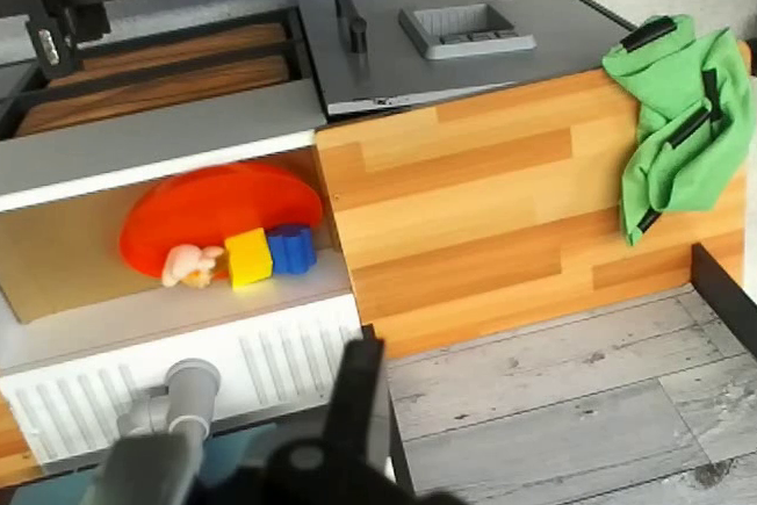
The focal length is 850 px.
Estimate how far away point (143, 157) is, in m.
0.745
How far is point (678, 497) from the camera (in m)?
0.676
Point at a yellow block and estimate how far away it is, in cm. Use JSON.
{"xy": [247, 249], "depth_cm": 81.7}
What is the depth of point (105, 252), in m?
0.804
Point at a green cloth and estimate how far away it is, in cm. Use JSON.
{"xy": [676, 177], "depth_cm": 78.1}
